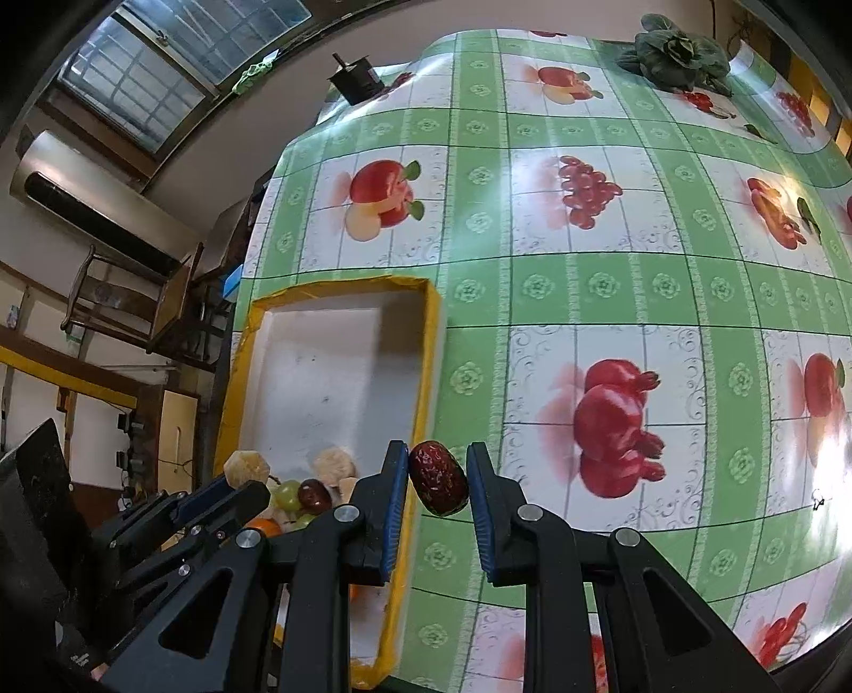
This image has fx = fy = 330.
| camera-to-dark red jujube seen at [438, 484] distance | 107 mm |
| the dark red jujube seen at [438, 484] breadth | 18 mm |
